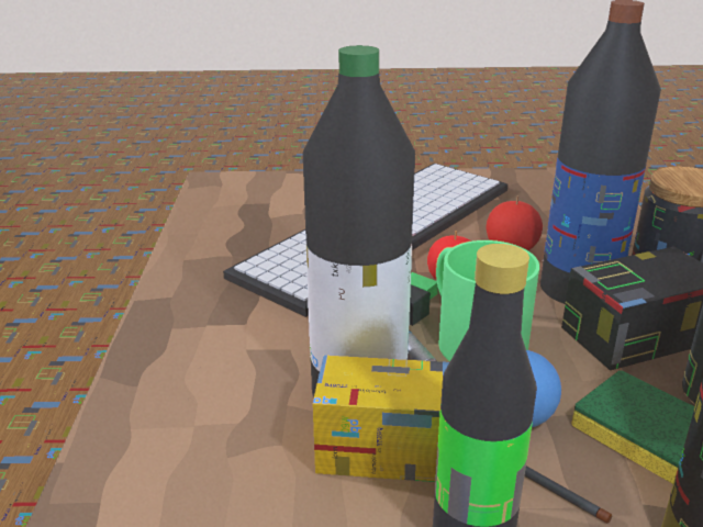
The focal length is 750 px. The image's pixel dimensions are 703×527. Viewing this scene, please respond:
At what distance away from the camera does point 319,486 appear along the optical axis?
0.587 m

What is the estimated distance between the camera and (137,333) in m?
0.775

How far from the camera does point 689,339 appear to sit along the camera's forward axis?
73.7 centimetres

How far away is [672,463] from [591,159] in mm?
302

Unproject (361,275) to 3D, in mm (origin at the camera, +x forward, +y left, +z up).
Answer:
(585, -8, -9)

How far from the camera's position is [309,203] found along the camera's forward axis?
0.581 metres

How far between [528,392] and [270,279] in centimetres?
43.0

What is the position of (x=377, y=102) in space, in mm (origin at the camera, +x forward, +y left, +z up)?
(546, -19, 118)

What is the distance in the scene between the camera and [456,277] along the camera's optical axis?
68.3 cm

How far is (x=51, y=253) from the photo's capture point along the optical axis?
9.086 feet

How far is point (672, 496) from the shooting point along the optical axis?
0.514 meters

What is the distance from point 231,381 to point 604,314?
1.177 feet

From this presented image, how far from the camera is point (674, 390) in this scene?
0.690 meters

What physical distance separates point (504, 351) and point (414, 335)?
323 millimetres

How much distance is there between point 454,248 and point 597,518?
0.279 m

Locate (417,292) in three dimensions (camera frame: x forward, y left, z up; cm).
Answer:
(78.7, -7.0, -3.1)

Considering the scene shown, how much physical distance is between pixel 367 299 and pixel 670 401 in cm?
27.8

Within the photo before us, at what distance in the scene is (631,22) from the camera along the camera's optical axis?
0.695m

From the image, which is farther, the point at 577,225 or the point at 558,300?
the point at 558,300
